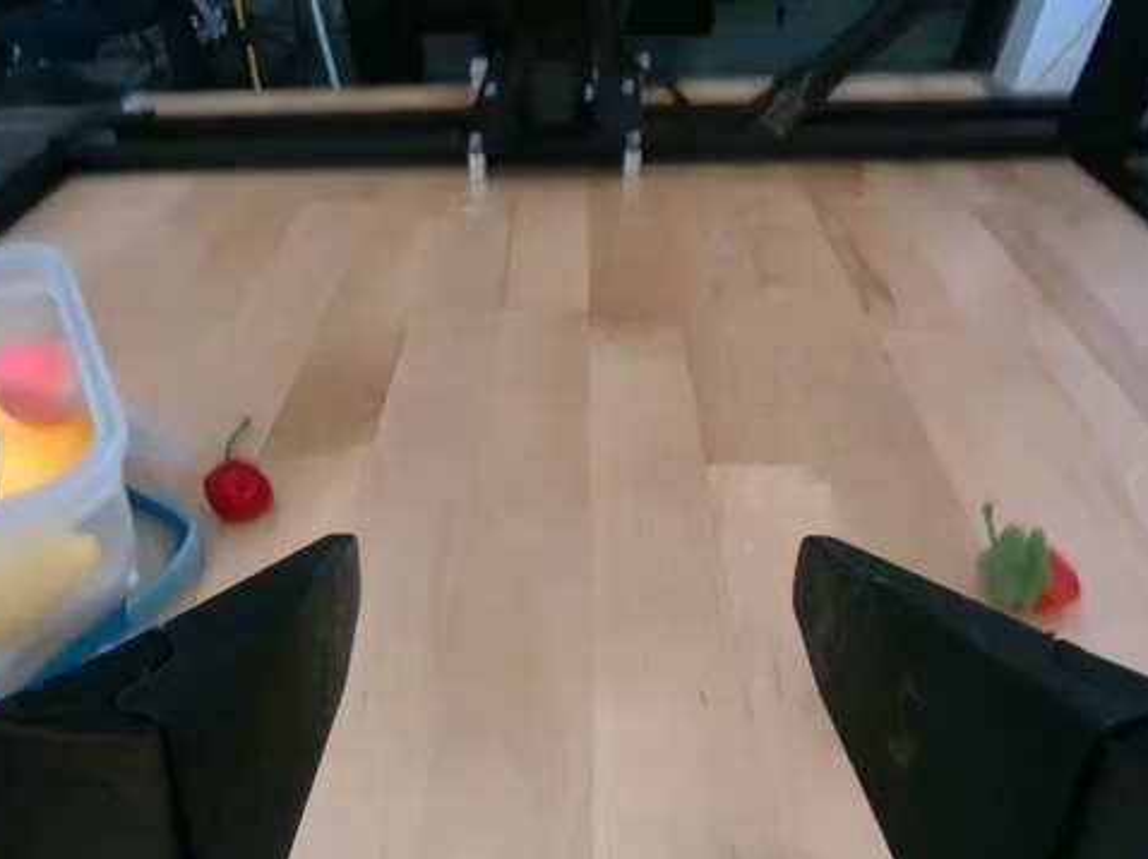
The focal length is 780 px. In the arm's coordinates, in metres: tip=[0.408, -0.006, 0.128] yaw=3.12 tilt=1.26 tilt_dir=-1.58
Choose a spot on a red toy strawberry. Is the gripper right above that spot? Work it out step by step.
Red toy strawberry: pixel (1029, 574)
Going straight down, the gripper lands: below the picture
Error right in the picture ≈ 0.151 m
Error up in the picture ≈ 0.095 m
Picture right, in the arm's axes = (cos(yaw), sin(yaw)) = (cos(3.12), sin(3.12)) = (-1.000, 0.022)
Picture up, in the arm's axes = (-sin(yaw), cos(yaw)) = (-0.022, -1.000)
Move = error right · picture right + error up · picture up = 0.151 · (-1.000, 0.022) + 0.095 · (-0.022, -1.000) = (-0.153, -0.092) m
Goal = tip + move = (0.408, -0.006) + (-0.153, -0.092) = (0.255, -0.098) m
Distance to move = √((-0.153)² + (-0.092)²) = 0.179 m
Lined up (within 0.02 m)? 0.179 ≥ 0.02, so no
